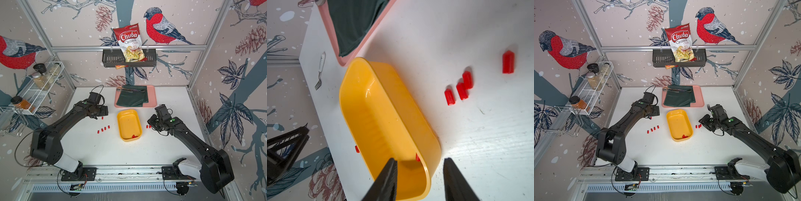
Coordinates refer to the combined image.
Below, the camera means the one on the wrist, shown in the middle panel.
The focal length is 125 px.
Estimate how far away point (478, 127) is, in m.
0.183
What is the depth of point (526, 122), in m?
0.150
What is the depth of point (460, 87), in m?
0.179
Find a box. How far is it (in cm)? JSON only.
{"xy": [378, 117], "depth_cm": 30.9}
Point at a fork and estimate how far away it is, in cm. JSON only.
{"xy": [320, 69], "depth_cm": 48.6}
